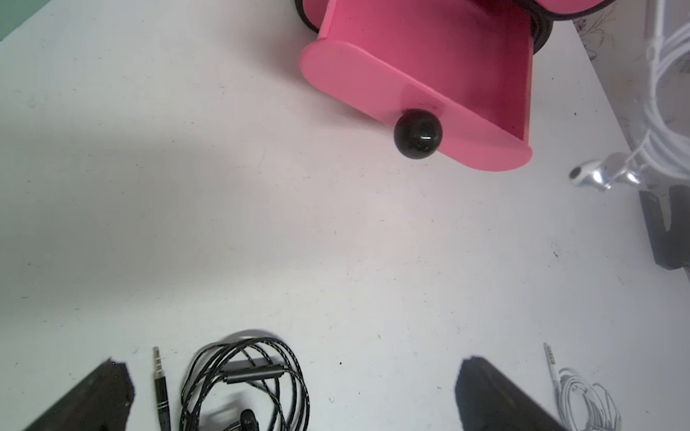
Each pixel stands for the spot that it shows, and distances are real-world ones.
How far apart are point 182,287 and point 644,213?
62.5 centimetres

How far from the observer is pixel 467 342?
32.0 centimetres

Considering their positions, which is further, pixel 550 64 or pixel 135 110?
pixel 550 64

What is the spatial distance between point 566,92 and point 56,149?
62.8 centimetres

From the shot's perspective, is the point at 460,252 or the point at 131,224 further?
the point at 460,252

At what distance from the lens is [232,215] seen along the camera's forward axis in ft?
0.77

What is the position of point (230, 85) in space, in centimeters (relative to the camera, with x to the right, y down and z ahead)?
(-9.1, -9.6, 25.7)

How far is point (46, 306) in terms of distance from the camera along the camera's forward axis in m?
0.17

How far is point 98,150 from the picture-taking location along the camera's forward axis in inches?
7.76

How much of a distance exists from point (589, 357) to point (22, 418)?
0.47m

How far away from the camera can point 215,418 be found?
0.20 m

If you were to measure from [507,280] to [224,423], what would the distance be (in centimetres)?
28.3

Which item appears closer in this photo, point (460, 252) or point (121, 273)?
point (121, 273)

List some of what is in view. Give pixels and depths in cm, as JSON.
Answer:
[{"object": "black coil", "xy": [245, 404], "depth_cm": 21.5}]

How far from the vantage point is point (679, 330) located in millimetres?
515

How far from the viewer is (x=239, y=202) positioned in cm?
24.0

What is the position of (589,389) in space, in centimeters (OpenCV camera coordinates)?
(22.9, 15.4, 38.7)

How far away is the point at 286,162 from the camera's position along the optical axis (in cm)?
26.8
